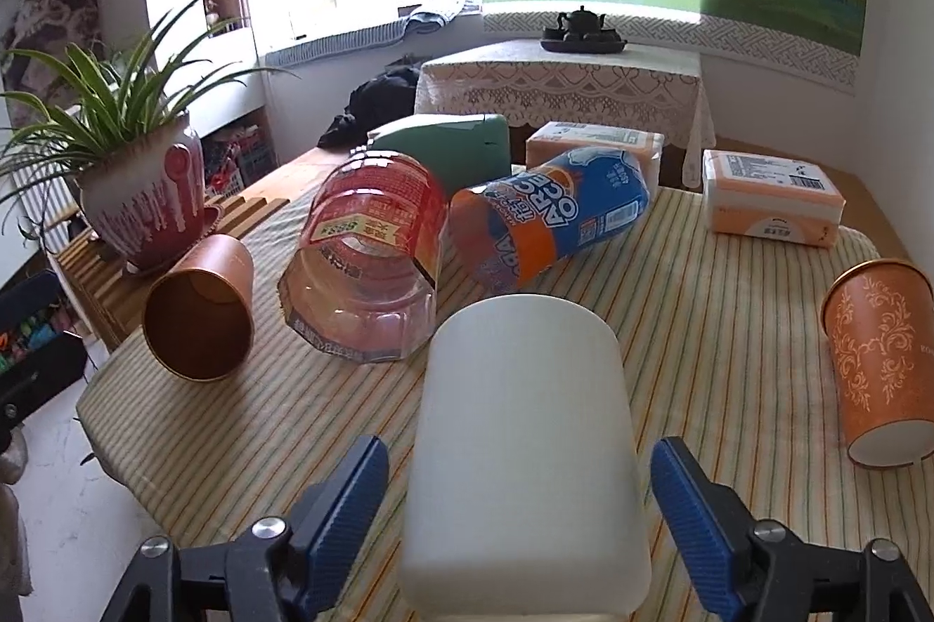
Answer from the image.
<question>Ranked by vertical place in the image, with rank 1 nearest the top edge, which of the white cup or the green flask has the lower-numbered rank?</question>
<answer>the green flask</answer>
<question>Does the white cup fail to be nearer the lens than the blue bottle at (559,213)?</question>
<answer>no</answer>
